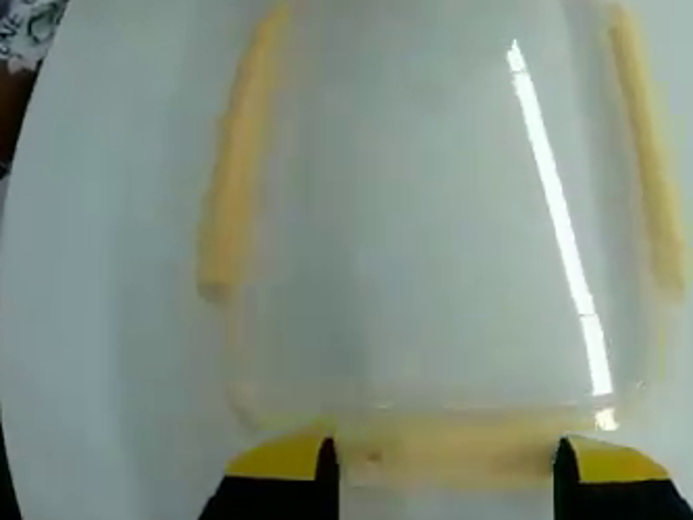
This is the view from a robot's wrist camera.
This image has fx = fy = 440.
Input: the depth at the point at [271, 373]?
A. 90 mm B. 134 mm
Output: B.
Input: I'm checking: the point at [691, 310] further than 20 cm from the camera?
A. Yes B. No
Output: B.
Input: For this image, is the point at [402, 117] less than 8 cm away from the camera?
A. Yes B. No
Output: B.
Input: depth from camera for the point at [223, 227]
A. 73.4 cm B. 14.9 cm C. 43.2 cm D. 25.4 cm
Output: B.
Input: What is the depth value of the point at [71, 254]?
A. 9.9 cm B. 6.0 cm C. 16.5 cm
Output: C.
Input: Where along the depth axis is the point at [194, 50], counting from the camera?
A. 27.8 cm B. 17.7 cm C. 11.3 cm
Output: B.
